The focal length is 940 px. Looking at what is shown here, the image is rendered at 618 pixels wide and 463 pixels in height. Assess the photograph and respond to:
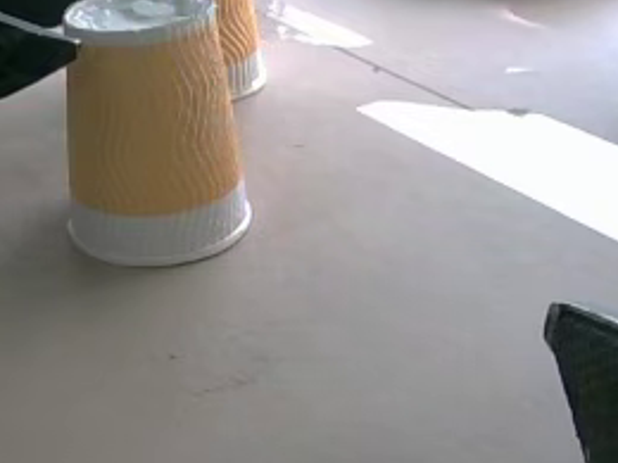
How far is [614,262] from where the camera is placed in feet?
1.12

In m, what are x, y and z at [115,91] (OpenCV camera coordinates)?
(-0.066, -0.048, 0.319)

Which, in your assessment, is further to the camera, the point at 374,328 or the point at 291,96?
the point at 291,96

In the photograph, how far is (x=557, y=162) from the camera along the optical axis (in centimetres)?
40.7

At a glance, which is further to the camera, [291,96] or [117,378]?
[291,96]

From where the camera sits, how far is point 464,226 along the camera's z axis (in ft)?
1.19

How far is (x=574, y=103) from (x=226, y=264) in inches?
7.72

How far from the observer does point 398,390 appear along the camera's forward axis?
283mm

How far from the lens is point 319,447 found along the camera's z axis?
10.36 inches

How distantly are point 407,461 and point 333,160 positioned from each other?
0.599 ft

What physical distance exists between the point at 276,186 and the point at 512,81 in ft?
0.48

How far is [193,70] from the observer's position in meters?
0.32

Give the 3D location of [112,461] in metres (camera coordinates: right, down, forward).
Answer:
(-0.054, 0.065, 0.258)

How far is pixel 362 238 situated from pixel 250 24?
0.16 meters

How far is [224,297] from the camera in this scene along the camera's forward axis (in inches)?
12.91

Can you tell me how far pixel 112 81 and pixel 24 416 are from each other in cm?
11.7

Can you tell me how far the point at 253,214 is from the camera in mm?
379

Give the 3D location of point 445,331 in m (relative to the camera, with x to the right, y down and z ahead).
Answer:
(0.041, 0.032, 0.308)

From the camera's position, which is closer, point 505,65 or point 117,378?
point 117,378

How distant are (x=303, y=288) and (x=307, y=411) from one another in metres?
0.06

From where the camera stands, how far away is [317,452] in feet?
0.86
